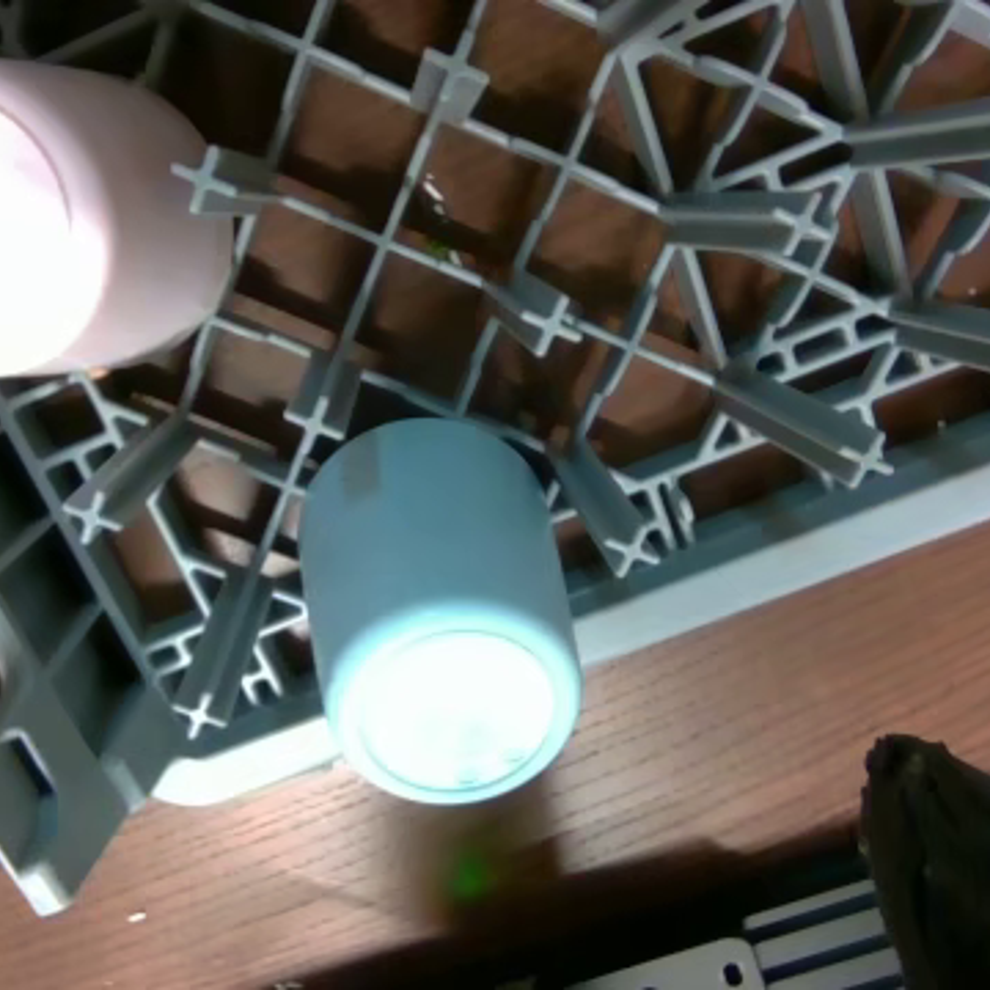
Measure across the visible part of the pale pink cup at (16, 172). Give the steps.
Actual size ≈ 5.6 cm
Opposite edges: (16, 61), (16, 372)
Size in pixels = 372 - 61 = 311 px
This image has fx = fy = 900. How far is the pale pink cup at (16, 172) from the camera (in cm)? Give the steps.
Depth = focal length · actual size / size in pixels = 900 · 5.6 / 311 = 16.2 cm
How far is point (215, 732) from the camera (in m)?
0.294
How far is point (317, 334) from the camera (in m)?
0.272
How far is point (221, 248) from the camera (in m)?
0.211
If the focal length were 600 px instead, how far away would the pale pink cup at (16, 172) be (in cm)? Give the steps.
Depth = focal length · actual size / size in pixels = 600 · 5.6 / 311 = 10.8 cm
